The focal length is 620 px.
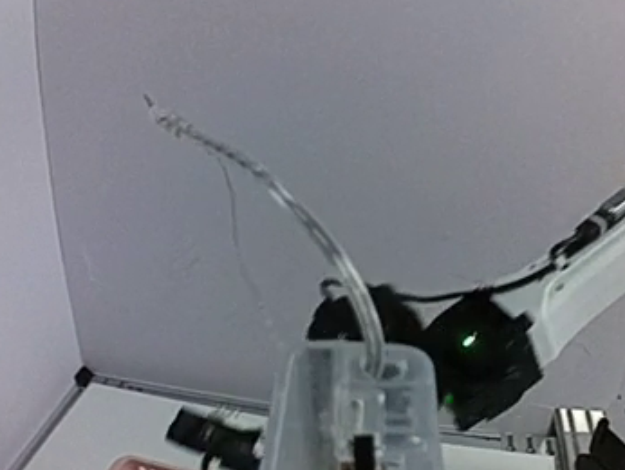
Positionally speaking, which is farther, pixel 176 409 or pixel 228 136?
pixel 176 409

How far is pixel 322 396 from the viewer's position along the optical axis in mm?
65

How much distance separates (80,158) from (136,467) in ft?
1.355

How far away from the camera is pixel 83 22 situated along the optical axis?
72.0 centimetres

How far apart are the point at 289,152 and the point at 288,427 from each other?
69.3 cm

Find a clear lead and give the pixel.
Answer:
[331, 248]

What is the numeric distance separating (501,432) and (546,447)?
0.238 ft

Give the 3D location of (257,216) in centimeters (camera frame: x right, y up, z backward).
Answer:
(-7.0, 2.4, -78.5)

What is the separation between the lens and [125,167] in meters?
0.793

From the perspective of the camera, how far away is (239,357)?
87.9 centimetres

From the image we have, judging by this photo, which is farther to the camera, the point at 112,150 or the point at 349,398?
the point at 112,150

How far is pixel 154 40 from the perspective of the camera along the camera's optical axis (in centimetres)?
71.5

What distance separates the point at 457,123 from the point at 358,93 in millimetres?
120

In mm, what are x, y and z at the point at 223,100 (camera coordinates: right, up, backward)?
(-109, 163, -732)

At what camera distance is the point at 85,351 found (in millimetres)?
939

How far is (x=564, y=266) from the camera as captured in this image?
43.1 centimetres

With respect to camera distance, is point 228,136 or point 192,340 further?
point 192,340

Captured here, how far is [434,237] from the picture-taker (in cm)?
75.3
